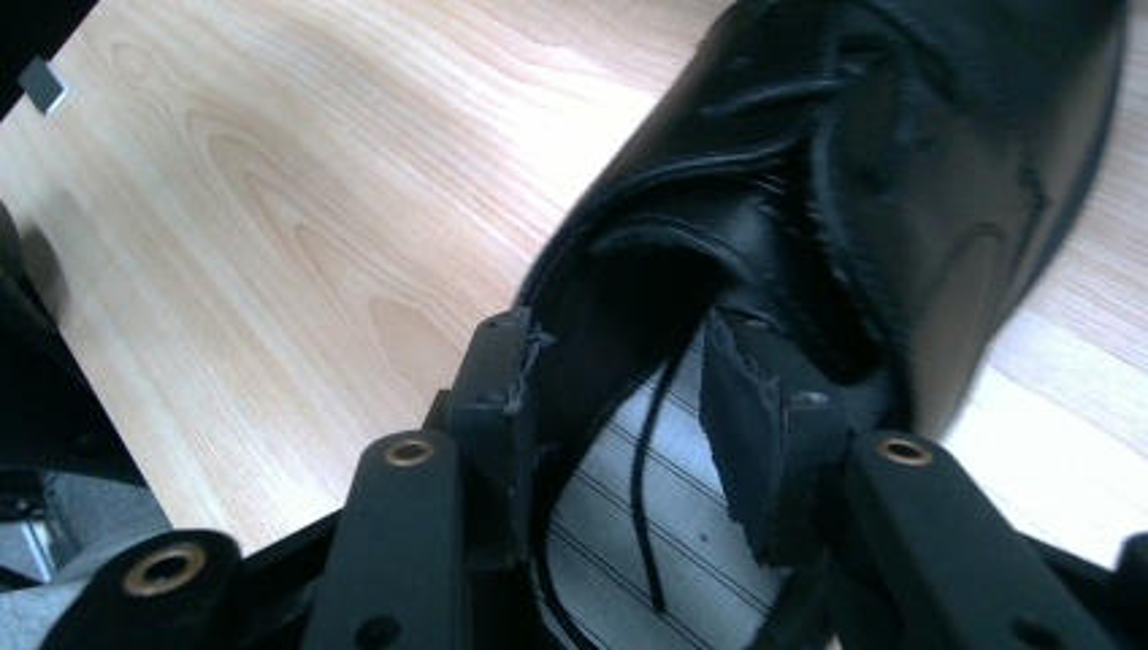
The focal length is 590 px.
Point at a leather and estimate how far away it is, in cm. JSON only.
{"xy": [835, 199], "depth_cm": 8.4}
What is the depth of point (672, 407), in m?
0.186
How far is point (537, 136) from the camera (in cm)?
23.3
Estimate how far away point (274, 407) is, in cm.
24.1
